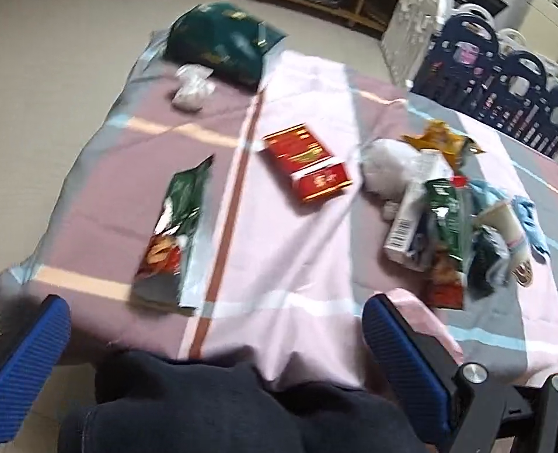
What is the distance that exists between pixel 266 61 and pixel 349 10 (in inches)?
81.45

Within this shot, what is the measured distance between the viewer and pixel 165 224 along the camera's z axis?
0.286 metres

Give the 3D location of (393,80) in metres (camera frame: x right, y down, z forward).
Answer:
(0.671, -0.792, 1.829)

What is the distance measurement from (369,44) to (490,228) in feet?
6.962

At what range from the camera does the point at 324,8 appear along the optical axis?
2053 mm

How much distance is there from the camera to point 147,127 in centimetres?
38.6

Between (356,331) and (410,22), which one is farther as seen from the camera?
(410,22)

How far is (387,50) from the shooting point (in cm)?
198.0

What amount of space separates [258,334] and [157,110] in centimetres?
29.7

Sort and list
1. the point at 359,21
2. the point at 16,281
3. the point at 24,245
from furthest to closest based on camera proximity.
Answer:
the point at 359,21
the point at 24,245
the point at 16,281

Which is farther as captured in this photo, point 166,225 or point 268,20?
point 268,20

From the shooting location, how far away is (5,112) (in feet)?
3.200

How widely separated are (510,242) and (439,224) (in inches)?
5.85

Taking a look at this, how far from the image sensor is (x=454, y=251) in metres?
0.321

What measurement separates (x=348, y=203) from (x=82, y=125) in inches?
40.68

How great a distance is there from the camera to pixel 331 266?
350mm

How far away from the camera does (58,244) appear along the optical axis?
27.0 centimetres

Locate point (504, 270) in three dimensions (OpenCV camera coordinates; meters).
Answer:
(0.284, 0.059, 0.381)

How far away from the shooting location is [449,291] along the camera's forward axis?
0.314 m

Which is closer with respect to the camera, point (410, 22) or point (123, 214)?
point (123, 214)

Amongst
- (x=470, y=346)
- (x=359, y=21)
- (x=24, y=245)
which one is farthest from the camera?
(x=359, y=21)

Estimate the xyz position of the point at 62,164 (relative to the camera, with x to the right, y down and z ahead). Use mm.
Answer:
(-656, -184, 943)

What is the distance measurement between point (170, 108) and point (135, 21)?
1.576 metres
